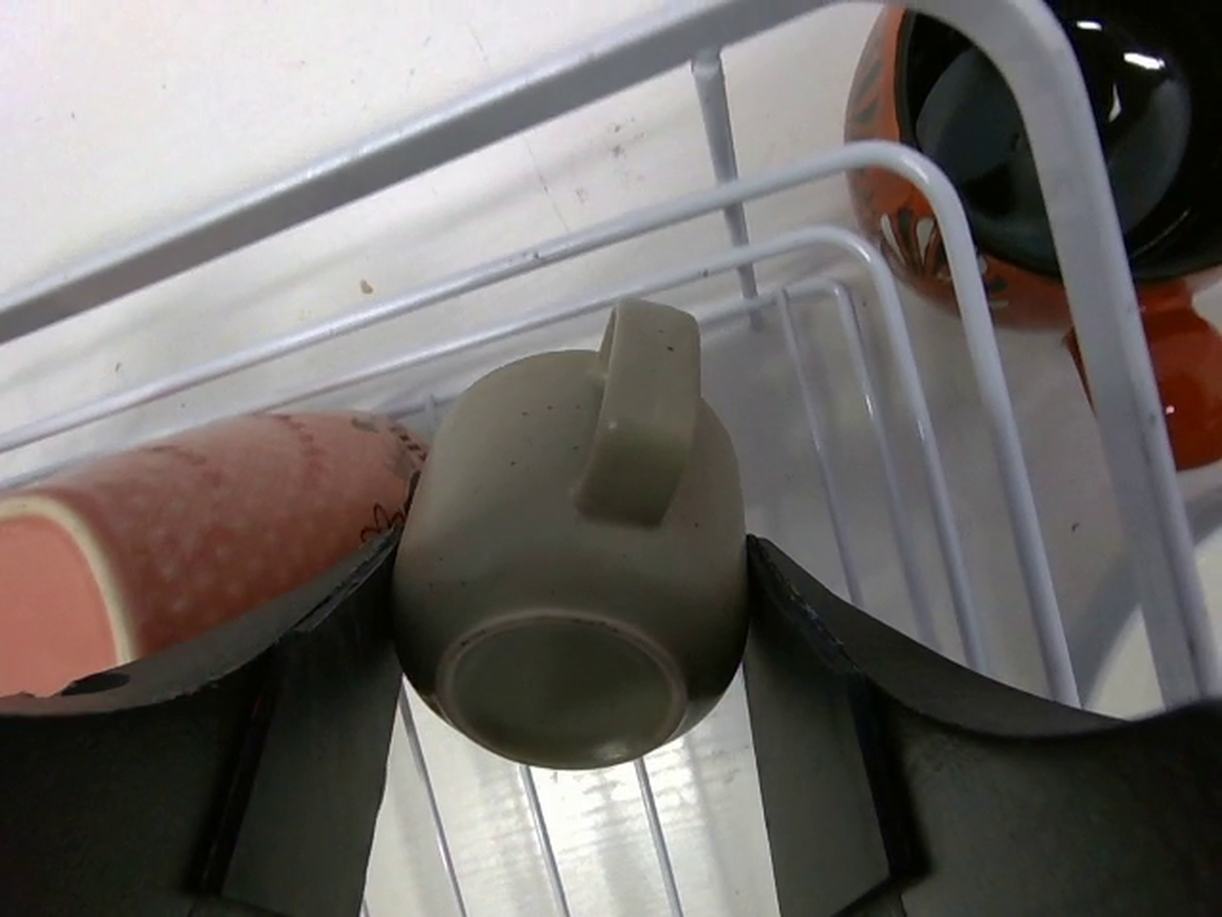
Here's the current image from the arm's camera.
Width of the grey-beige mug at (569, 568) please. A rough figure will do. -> Maybe 0.05 m.
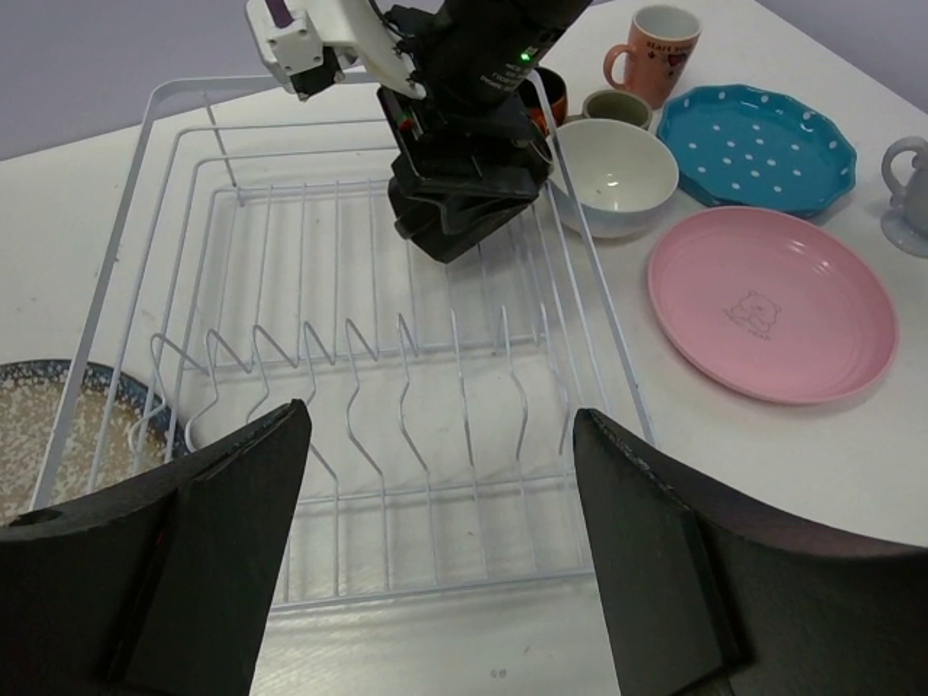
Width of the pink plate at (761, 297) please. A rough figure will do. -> Maybe 0.20 m.
